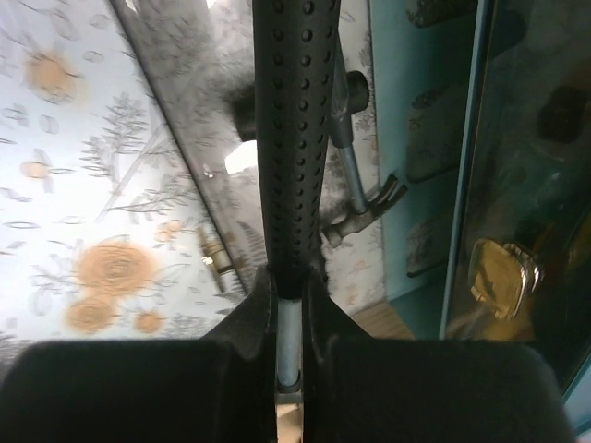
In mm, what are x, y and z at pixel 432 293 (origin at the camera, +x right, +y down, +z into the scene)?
(133, 66, 353)

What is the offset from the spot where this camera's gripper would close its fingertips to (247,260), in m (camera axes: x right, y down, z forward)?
(-0.034, 0.006, 0.115)

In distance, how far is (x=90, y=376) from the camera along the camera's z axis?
3.2cm

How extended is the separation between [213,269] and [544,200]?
200 millimetres

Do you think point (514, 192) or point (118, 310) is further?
point (118, 310)

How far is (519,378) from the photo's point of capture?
3.2cm

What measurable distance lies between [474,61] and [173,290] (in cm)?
22.3

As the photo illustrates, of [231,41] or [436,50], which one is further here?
[436,50]

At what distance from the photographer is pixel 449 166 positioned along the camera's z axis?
0.928 feet

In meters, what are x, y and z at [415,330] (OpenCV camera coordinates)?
(0.105, 0.092, 0.317)

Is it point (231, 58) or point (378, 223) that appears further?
point (378, 223)

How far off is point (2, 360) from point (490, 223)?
12.08 inches

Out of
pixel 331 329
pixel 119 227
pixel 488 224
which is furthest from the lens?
pixel 119 227

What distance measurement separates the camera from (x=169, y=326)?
27.4 centimetres

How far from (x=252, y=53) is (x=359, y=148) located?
9.5 centimetres

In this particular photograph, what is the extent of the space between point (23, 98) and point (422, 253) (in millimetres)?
306

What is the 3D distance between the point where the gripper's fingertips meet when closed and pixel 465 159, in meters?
0.095

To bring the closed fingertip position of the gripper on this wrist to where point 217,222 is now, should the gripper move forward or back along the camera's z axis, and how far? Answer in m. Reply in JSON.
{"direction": "forward", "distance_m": 0.088}

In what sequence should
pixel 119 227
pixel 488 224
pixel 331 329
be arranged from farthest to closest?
pixel 119 227 → pixel 488 224 → pixel 331 329

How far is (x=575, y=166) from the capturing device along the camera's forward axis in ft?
0.391

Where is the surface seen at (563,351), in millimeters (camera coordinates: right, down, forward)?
(111, 52, 149)

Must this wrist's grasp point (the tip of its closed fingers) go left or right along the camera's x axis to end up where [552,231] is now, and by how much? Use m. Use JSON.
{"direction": "right", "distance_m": 0.099}

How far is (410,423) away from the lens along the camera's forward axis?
30mm

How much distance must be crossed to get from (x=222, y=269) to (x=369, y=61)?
0.550ft

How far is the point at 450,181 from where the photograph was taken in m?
0.293

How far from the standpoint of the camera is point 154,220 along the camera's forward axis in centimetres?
22.0

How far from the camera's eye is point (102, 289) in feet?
0.769
